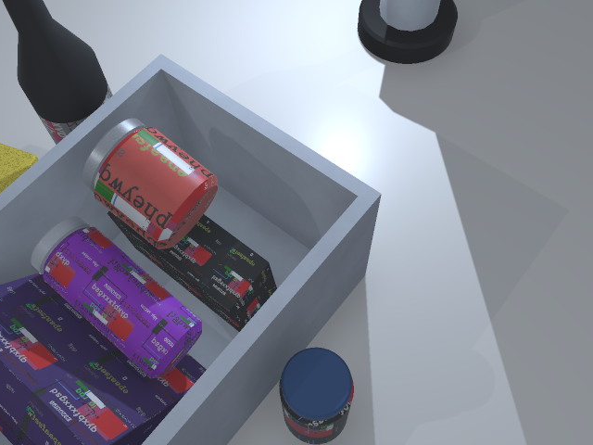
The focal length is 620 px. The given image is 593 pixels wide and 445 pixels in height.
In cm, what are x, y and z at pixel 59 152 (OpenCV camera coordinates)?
(-21.3, -6.3, 54.9)

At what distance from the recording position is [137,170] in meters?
0.515

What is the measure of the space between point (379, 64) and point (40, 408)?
576mm

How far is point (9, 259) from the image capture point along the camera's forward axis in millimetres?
567

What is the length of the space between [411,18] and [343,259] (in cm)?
37.6

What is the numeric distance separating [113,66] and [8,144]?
0.171 metres

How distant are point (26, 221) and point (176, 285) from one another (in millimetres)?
175

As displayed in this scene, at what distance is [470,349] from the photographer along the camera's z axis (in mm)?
632

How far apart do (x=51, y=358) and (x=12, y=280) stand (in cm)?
12.4

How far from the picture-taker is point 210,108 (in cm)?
58.6

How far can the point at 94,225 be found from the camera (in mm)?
649

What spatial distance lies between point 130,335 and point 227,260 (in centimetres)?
11.6

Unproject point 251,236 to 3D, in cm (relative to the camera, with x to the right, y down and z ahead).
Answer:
(-5.0, 1.6, 69.3)

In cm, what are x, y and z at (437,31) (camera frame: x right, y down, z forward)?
(17.6, -23.8, 78.9)

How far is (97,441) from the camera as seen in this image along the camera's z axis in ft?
1.497

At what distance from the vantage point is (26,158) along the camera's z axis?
707 millimetres

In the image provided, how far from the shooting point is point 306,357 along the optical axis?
50.9 cm

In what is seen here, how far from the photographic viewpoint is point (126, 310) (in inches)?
19.95
